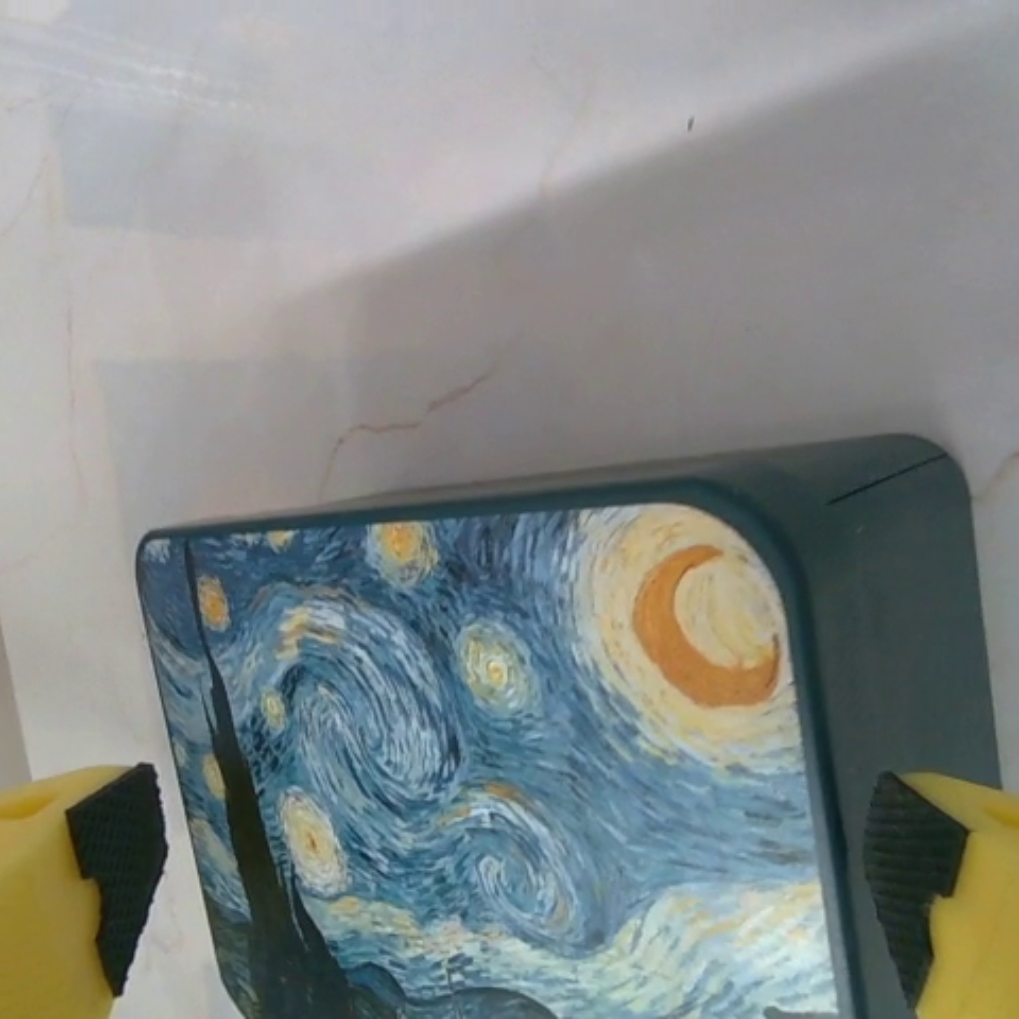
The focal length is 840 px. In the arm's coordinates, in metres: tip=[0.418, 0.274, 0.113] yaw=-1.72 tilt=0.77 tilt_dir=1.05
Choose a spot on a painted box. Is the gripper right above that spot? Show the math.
Painted box: at (533, 748)
Spot straight below the gripper: (627, 738)
Offset right in the picture ≈ -0.016 m
Offset up in the picture ≈ -0.007 m
Picture right, in the arm's axes = (cos(yaw), sin(yaw)) = (cos(-1.72), sin(-1.72)) = (-0.149, -0.989)
Picture up, in the arm's axes = (-sin(yaw), cos(yaw)) = (0.989, -0.149)
Move = offset right × picture right + offset up × picture up = -0.016 × (-0.149, -0.989) + (-0.007) × (0.989, -0.149) = (-0.005, 0.017) m
Goal = tip + move = (0.418, 0.274) + (-0.005, 0.017) = (0.413, 0.291) m
Distance to move = √((-0.005)² + 0.017²) = 0.018 m
Lined up (within 0.02 m)? 0.018 < 0.02, so yes
